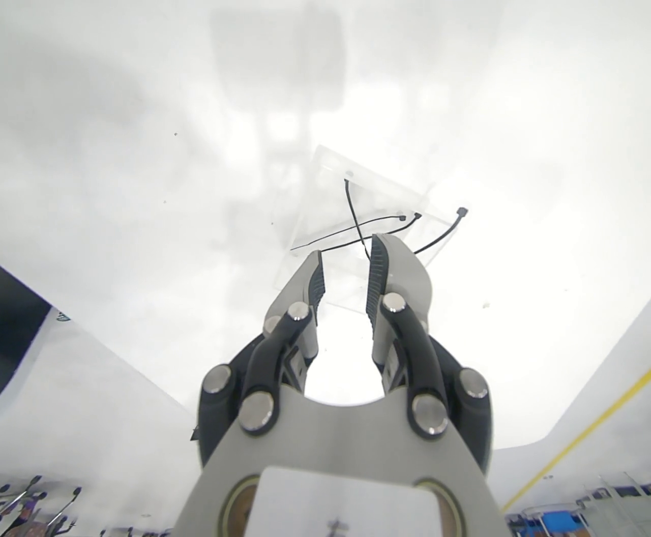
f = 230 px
Please report the distance between the lens and the point at <247, 201>. Measure in centimetres. Roughly 16.9 centimetres
Estimate, in the real 3D scene, the distance from the point at <408, 184> to the point at <544, 426>. Measure in centimetres. Roughly 54.0 centimetres
From the camera, how far is the point at <575, 333>, in centimetres? Roughly 27.0 centimetres
How far away does the point at <370, 512> sit from the point where this was shot, in centimetres? Roughly 4.2 centimetres
